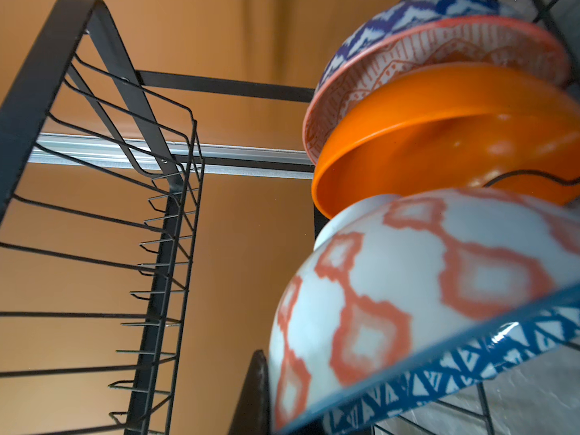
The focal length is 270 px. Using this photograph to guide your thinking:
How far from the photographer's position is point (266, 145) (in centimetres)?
55.6

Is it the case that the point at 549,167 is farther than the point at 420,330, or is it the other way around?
the point at 549,167

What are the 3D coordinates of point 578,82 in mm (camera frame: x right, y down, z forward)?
(112, -49, 110)

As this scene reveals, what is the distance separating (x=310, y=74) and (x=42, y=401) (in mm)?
645

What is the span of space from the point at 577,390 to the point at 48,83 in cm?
26.3

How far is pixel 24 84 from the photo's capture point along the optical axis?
0.105 meters

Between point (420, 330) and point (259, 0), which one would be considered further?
point (259, 0)

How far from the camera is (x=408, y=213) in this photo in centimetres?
6.8

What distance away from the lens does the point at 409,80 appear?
10.2 centimetres

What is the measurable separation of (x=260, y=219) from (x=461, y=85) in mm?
493

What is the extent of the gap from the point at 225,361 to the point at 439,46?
0.518 m

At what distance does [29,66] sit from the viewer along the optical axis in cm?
10.9

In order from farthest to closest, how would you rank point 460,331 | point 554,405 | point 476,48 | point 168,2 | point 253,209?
point 253,209 > point 168,2 > point 554,405 > point 476,48 > point 460,331

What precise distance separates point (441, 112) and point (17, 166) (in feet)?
0.486

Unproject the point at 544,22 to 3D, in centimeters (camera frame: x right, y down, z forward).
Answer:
(11.1, -8.0, 12.2)

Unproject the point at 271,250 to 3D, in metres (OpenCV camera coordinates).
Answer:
(-0.039, 0.061, 0.554)

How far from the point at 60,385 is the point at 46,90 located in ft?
1.757

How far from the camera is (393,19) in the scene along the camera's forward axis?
0.348 feet

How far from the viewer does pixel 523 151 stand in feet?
0.408

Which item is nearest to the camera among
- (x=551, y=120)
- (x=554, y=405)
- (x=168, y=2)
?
(x=551, y=120)

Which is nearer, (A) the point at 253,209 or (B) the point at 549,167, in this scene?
(B) the point at 549,167

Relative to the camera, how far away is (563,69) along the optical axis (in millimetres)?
108

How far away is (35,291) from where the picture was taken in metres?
0.466
